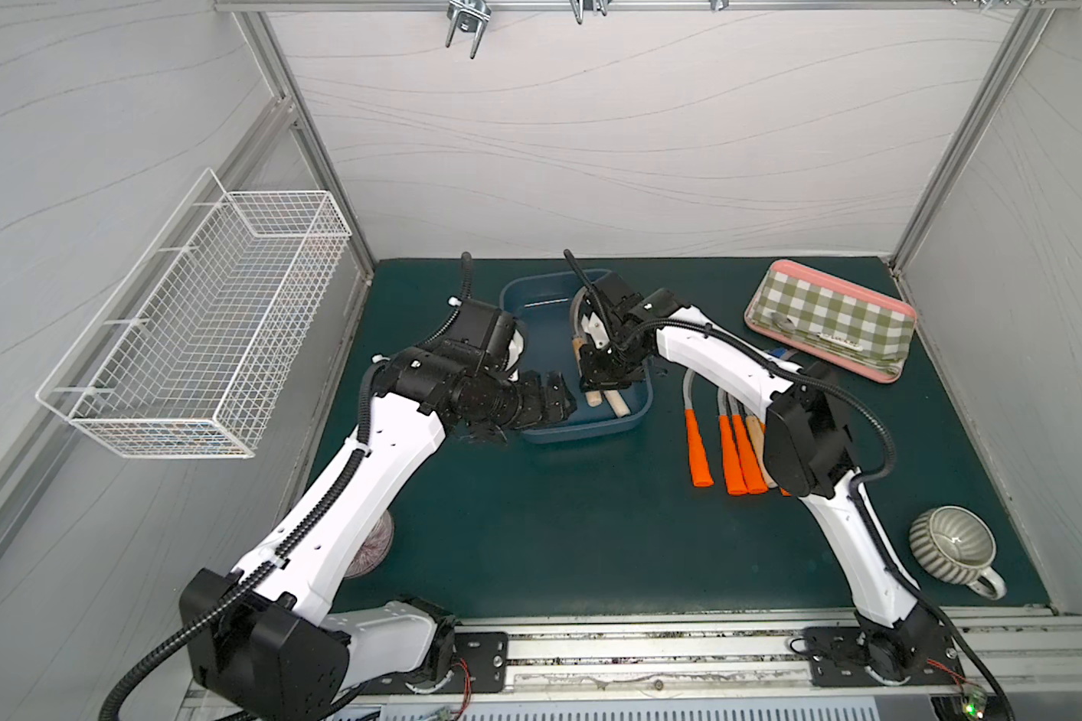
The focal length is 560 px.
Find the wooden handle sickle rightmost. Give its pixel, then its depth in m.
(618, 404), 0.993 m
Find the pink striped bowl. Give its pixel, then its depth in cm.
(376, 549), 83.3 cm
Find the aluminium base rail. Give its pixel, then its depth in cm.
(583, 656), 76.3 cm
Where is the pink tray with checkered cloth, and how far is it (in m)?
(856, 327), 1.120 m
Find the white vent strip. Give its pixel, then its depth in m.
(729, 713), 0.719 m
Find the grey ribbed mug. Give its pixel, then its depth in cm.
(956, 544), 84.8 cm
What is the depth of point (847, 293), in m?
1.18
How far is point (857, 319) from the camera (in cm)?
113.5
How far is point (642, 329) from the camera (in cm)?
70.0
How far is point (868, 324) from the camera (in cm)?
112.2
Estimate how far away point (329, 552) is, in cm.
42.1
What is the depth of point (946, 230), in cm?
113.2
